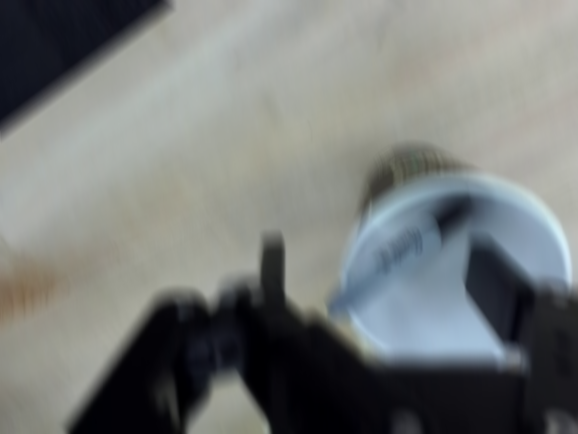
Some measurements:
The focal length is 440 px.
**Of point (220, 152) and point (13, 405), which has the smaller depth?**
Point (220, 152) is closest.

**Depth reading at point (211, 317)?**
Close to 11.8 centimeters.

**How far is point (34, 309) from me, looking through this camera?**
Around 34.2 centimeters.

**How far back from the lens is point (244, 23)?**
25.1 centimeters from the camera.

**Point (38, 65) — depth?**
About 118.2 centimeters from the camera.

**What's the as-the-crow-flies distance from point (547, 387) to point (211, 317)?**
~7.8 centimeters

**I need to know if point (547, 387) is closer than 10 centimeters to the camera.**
yes

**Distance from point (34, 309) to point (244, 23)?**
Somewhere around 26.4 centimeters.

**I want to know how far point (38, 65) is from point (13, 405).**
Somewhere around 106.5 centimeters.

